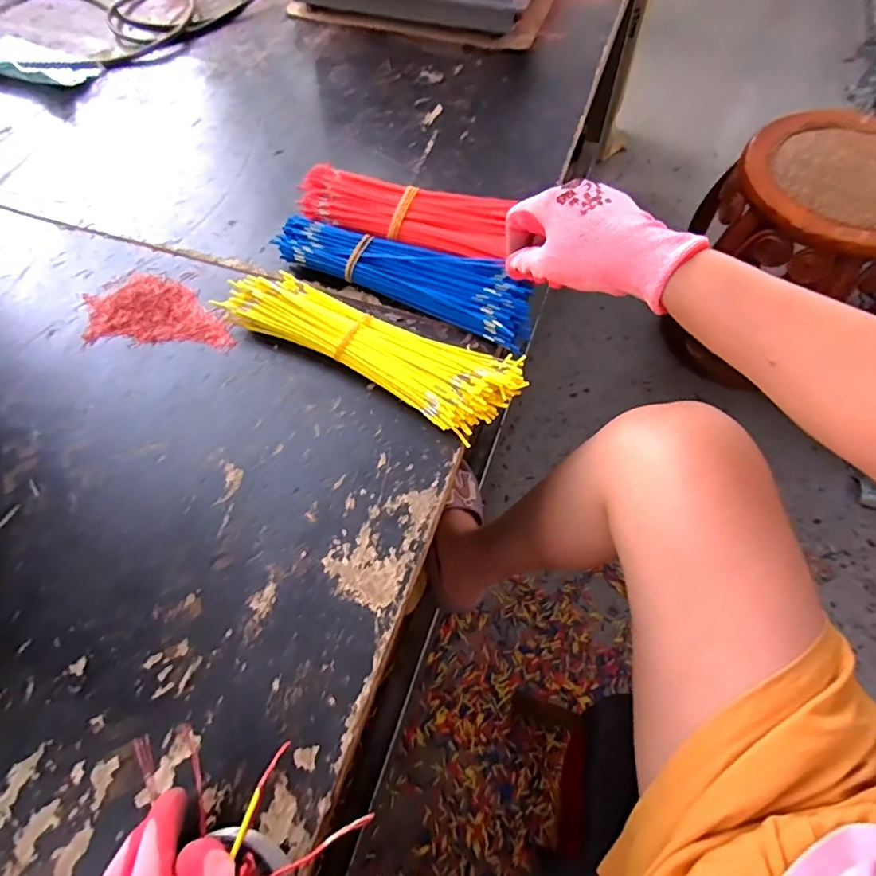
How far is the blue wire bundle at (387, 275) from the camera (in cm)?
48.1
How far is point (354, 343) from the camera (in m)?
0.428
